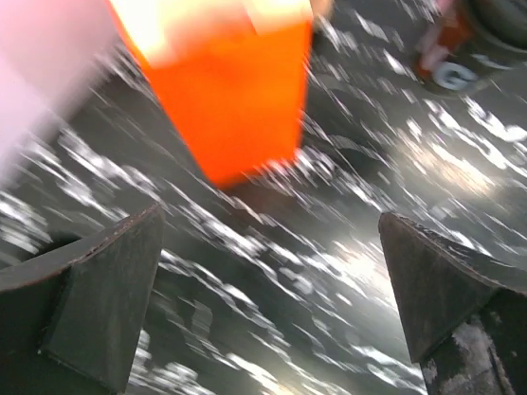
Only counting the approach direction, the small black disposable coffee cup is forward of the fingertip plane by 166 mm.
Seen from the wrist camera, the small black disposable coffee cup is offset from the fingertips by 159 mm right.
